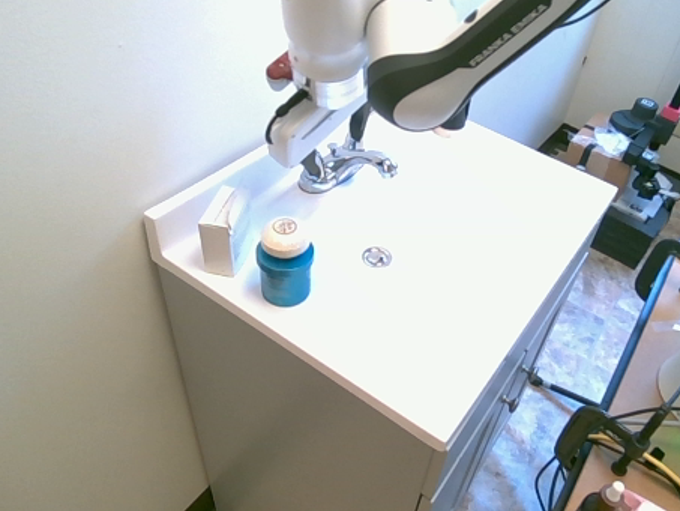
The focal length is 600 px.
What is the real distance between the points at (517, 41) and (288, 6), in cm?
22.1
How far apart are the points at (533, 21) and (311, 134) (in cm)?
31.5
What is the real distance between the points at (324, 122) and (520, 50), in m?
0.28
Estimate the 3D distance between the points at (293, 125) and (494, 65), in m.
0.25
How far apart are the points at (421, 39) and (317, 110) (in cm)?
18.6
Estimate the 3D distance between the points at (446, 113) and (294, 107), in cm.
19.3
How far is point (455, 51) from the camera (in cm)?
53.1
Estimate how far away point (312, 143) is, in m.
0.74
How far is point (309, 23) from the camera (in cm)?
57.2
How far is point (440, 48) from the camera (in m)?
0.54
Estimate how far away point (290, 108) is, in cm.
67.3
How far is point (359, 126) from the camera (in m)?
0.84
